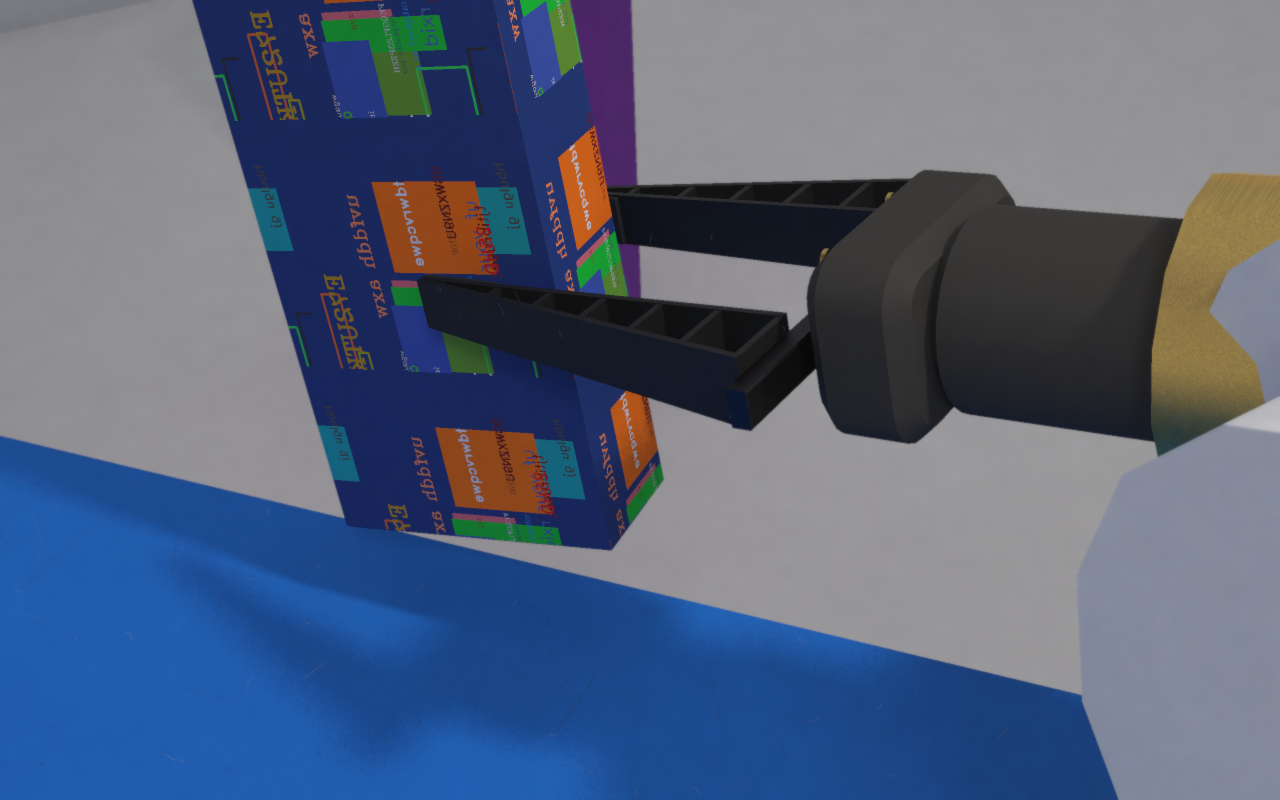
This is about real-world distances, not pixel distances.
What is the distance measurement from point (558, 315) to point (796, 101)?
2.295 metres

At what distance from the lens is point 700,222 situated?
0.511 m

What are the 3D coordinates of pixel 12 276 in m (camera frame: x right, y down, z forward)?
(-0.817, -0.161, 2.365)

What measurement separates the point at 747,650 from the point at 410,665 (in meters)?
0.106

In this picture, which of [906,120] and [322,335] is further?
[906,120]

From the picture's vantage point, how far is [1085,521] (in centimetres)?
191.3

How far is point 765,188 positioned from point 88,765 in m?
0.263

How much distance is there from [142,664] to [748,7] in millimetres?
2523

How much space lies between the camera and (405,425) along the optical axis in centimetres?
54.5

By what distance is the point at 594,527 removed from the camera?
53.5cm

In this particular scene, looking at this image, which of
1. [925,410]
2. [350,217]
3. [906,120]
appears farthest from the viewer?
[906,120]

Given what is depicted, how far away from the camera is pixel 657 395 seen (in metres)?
0.442

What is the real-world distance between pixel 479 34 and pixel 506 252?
0.062 metres

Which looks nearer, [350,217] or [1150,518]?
[1150,518]

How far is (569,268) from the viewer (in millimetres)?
504

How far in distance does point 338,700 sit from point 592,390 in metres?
0.130

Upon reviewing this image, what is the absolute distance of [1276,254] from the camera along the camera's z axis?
34.9 cm

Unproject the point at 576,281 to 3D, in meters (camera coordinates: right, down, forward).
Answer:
(-0.018, -0.033, 0.508)

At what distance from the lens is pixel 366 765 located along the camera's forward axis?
53.8 cm

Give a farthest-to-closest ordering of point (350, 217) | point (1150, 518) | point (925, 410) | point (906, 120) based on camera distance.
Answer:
point (906, 120) > point (350, 217) > point (925, 410) > point (1150, 518)

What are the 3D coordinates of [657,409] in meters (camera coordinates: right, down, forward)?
(0.020, 0.011, 2.093)

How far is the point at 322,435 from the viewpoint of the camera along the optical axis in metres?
0.561
